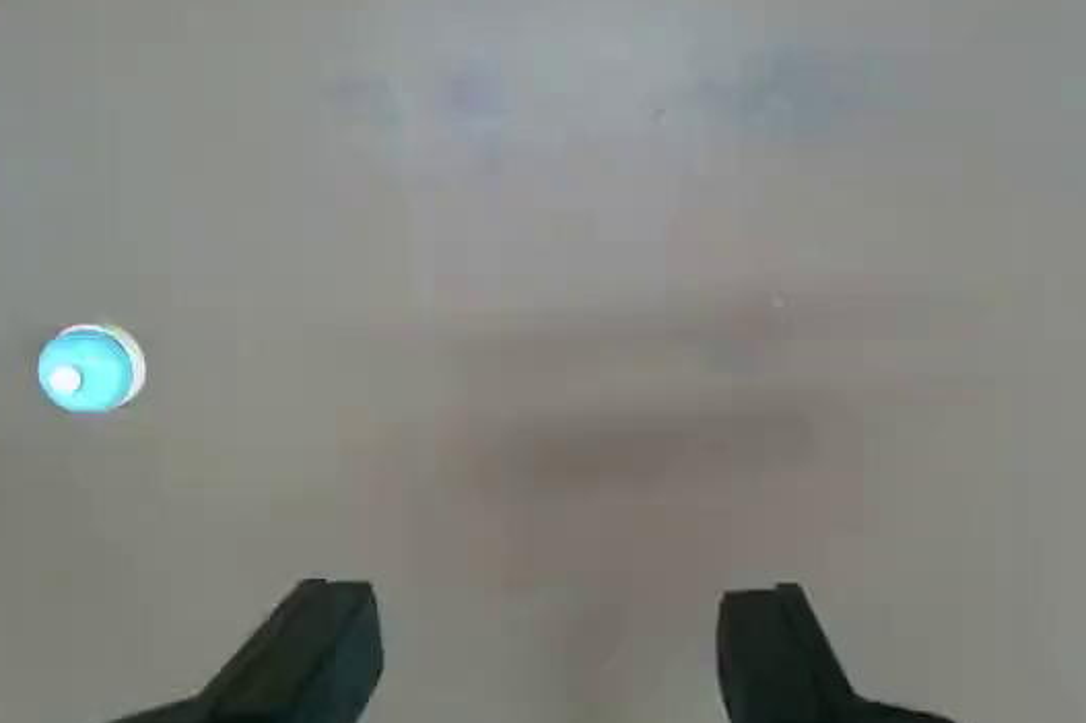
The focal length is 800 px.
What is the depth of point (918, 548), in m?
0.61
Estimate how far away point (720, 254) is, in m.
0.56
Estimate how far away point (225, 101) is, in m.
0.54
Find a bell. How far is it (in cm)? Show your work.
Location: (89, 365)
Endpoints: (91, 324), (91, 412)
Size in the image = 412 - 324 = 88 px
Physical size: about 6.2 cm
Depth = focal length * physical size / size in the image = 800 * 6.2 / 88 = 56.4 cm
